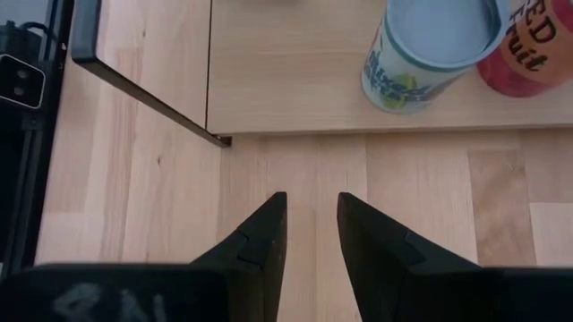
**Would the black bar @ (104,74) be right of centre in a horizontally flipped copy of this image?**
yes

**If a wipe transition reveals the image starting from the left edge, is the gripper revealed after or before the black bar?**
after

